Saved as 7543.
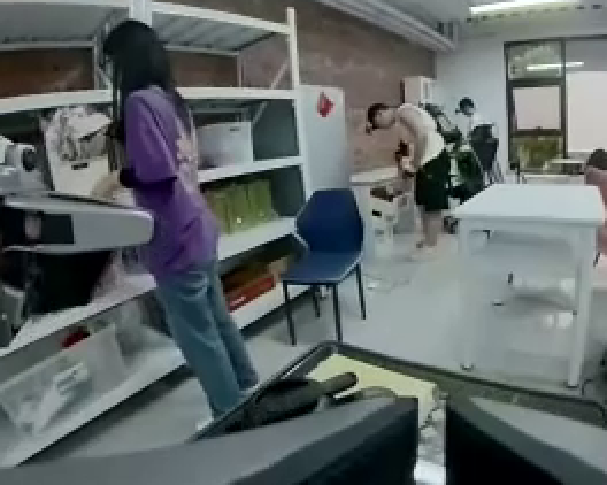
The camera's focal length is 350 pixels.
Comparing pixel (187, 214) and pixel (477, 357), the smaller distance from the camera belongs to pixel (187, 214).
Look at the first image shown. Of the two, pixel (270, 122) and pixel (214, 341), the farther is pixel (270, 122).
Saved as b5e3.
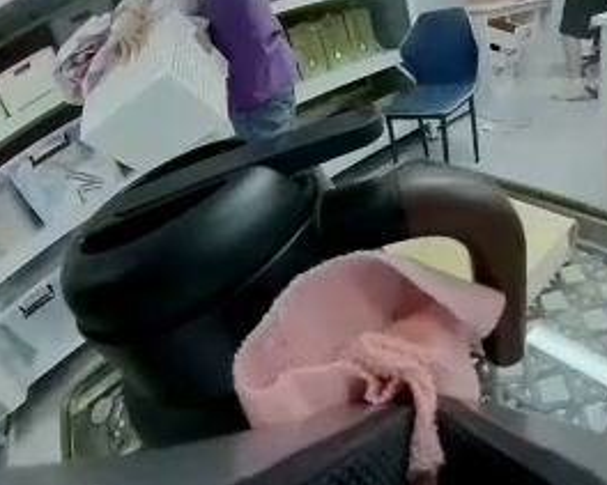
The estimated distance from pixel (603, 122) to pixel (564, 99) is 1.6m.
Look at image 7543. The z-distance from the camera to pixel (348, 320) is 2.2m.
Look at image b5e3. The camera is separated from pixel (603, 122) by 0.8m.
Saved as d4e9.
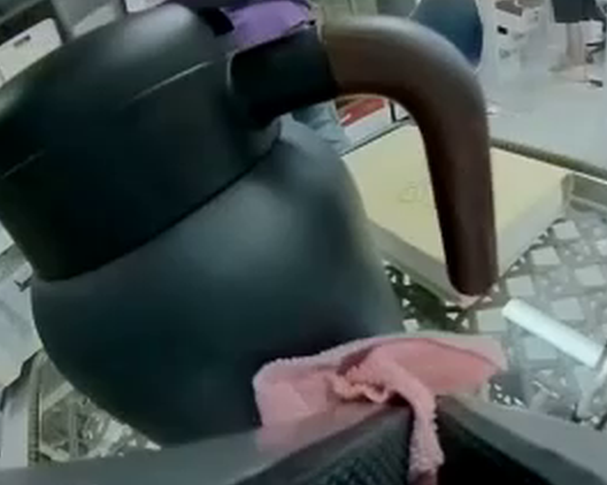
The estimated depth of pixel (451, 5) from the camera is 1.4m.
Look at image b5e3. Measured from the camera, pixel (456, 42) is 1.4m away.
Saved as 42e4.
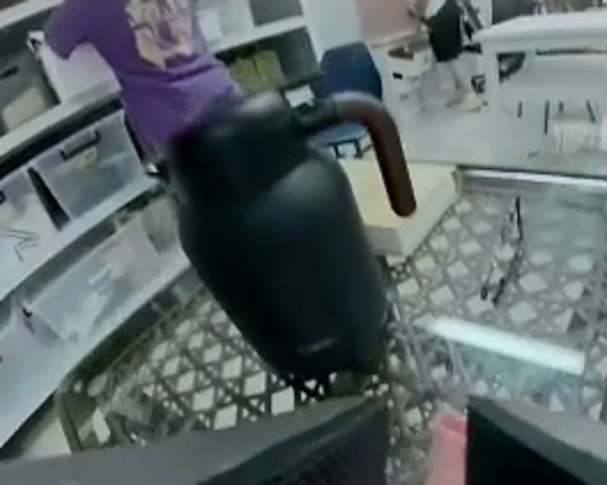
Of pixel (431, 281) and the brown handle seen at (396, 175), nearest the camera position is the brown handle seen at (396, 175).
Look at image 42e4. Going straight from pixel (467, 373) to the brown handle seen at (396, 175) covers 0.2m.
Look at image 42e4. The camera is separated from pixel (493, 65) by 1.0m.
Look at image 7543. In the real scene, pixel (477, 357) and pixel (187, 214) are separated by 1.4m, point to point.
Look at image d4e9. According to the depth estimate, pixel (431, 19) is 1.5m from the camera.
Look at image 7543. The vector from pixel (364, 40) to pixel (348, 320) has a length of 3.2m.
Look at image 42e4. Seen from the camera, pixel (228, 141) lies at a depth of 0.2m.
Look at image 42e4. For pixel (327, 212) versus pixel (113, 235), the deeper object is pixel (113, 235).
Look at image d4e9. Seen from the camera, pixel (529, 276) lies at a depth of 0.2m.
